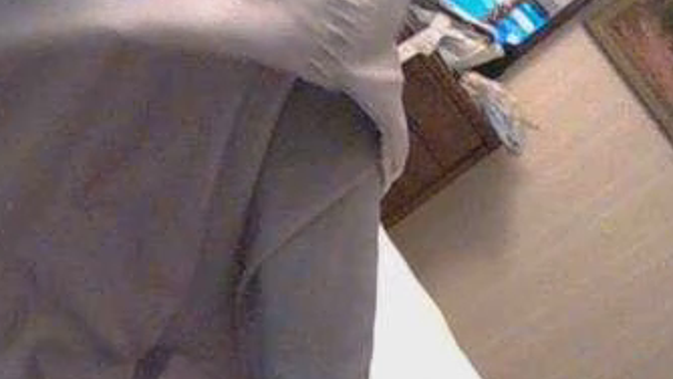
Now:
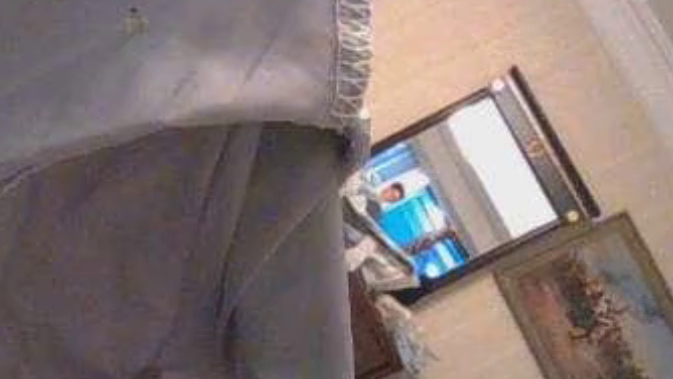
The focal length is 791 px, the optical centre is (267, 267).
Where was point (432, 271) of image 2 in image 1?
[513, 38]
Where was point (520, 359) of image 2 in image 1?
[626, 109]
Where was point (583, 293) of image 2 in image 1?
out of view
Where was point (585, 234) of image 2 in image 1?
out of view
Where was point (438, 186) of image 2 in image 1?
out of view
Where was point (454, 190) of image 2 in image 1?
out of view
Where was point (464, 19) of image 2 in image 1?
out of view
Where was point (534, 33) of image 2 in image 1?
out of view
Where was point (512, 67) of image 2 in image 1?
out of view
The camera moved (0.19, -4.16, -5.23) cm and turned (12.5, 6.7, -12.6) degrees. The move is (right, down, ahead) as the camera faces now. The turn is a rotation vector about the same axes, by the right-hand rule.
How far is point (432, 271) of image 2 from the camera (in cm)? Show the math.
Match in image 1: (513, 38)
Lens distortion: small
With the camera's turn undone = (513, 38) rotated by (-12.5, -6.7, 12.6) degrees = (432, 265)
Parallax in y = 265 − 271 = -6 px, too small to triangulate
Depth ≈ 350.6 cm
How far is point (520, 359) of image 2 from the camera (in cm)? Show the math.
Match in image 1: (626, 109)
Lens distortion: small
With the camera's turn undone = (626, 109) rotated by (-12.5, -6.7, 12.6) degrees = (523, 353)
Parallax in y = 353 − 359 = -6 px, too small to triangulate
Depth ≈ 344.2 cm
